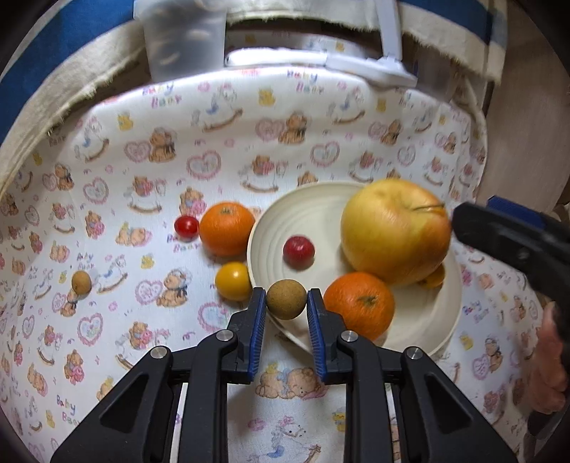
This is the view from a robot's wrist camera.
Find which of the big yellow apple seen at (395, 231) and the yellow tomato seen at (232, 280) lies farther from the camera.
The yellow tomato is the farther one.

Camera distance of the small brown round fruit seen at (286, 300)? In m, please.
Around 0.116 meters.

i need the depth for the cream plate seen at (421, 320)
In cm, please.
Its depth is about 14.6 centimeters.

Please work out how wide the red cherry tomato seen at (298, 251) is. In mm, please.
27 millimeters

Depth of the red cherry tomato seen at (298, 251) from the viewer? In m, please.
That's 0.175 meters.

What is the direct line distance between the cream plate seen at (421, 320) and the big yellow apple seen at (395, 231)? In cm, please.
roughly 8.9 centimeters

